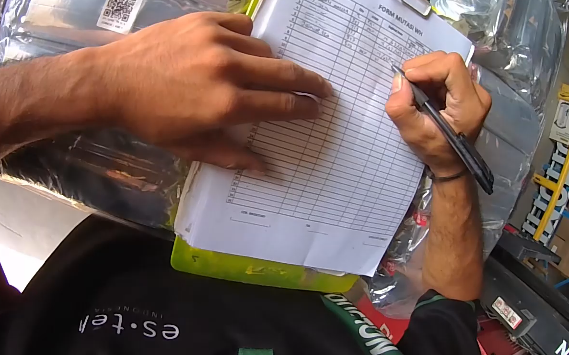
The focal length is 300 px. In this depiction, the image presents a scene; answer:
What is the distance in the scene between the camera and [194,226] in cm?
25.5

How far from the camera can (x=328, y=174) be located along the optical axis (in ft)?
0.868

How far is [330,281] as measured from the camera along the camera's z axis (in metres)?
0.337

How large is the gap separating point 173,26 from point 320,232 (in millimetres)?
224

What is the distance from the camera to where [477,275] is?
305 millimetres

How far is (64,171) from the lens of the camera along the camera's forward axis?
20.8 centimetres

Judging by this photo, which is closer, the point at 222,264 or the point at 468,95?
the point at 468,95

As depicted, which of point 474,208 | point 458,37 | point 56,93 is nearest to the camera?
point 56,93

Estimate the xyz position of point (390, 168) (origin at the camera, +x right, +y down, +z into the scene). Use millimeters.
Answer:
(105, -8, 281)

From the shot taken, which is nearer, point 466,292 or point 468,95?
point 468,95

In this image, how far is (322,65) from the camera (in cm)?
22.7

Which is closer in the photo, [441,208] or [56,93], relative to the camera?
[56,93]

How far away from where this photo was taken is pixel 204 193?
9.61 inches

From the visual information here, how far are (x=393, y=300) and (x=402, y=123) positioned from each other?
0.989 feet

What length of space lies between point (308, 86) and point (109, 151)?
0.174 m

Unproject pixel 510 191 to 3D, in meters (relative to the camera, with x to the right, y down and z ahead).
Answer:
(0.381, 0.029, 0.389)

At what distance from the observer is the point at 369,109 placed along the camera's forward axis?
25.4 cm

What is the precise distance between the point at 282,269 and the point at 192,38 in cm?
24.9

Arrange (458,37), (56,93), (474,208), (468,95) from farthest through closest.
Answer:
(474,208) → (458,37) → (468,95) → (56,93)

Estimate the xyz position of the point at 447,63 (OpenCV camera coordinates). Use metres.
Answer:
(0.125, -0.086, 0.188)

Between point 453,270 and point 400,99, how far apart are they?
9.01 inches

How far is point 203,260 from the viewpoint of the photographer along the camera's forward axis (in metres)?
0.288

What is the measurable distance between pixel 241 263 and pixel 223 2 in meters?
0.249
